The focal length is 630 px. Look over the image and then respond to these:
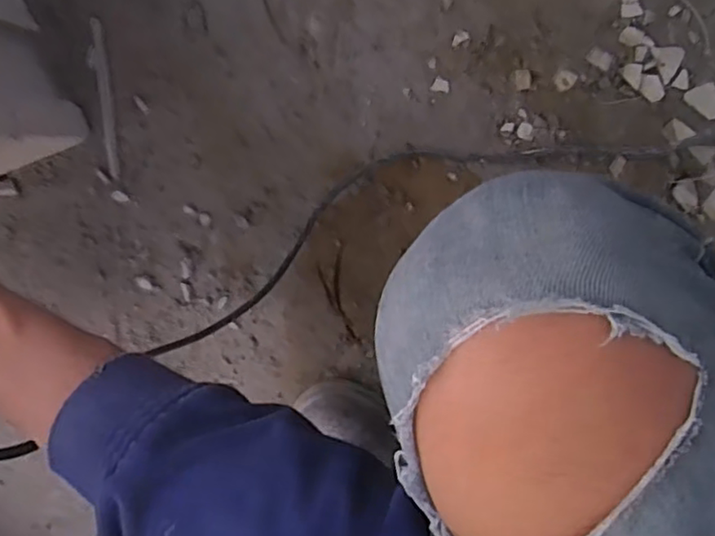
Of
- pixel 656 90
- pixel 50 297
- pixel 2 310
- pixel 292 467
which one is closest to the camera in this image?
pixel 292 467

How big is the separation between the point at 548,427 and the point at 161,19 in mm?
582

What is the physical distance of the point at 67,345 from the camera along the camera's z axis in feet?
1.05

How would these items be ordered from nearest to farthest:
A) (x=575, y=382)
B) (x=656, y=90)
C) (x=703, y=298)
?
(x=575, y=382) < (x=703, y=298) < (x=656, y=90)

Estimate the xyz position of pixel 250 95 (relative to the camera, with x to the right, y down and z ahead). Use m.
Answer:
(-0.100, -0.166, 0.632)

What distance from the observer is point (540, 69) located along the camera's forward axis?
1.843 feet

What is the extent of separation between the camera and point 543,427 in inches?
7.05

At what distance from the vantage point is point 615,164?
56.2cm

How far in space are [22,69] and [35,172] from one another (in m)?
0.10

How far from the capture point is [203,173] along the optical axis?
25.77 inches

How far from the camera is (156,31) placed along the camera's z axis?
2.077 feet

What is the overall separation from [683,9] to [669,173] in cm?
14.8

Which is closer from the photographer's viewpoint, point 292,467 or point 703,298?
point 703,298

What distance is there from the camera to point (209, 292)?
667 mm

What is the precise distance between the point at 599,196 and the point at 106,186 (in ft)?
1.87

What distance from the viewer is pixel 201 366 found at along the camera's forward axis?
68.5 centimetres

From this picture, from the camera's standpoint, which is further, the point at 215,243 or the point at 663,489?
the point at 215,243

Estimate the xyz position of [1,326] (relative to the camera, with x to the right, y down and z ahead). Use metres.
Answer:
(-0.161, 0.027, 0.315)

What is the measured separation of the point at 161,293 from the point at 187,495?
1.368 ft

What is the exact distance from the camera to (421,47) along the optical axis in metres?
0.59

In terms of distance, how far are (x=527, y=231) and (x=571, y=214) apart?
0.02 metres

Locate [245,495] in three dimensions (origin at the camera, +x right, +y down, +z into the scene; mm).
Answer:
(-47, 98, 279)

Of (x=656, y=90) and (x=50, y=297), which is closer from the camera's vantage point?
(x=656, y=90)
